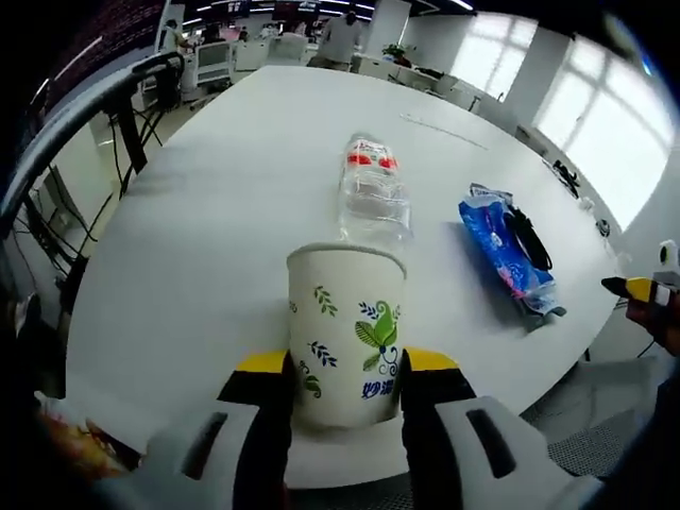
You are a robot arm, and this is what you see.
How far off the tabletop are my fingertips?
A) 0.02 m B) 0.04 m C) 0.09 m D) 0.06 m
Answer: A
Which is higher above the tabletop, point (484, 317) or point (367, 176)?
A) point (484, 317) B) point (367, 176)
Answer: B
